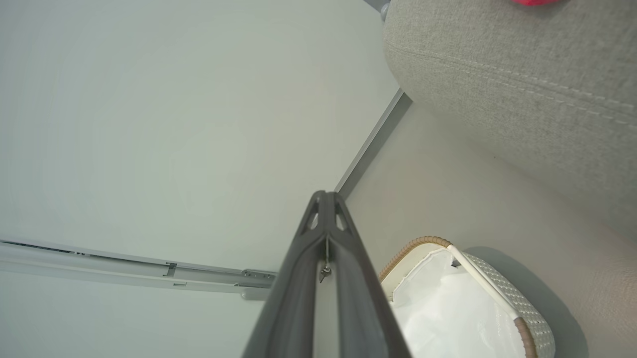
depth of point x=328, y=128 (cm): 73
closer: point x=534, y=231 or point x=384, y=107: point x=534, y=231
point x=142, y=185 z-depth (cm): 69
point x=227, y=253 camera depth (cm): 96
point x=290, y=162 depth value (cm): 78
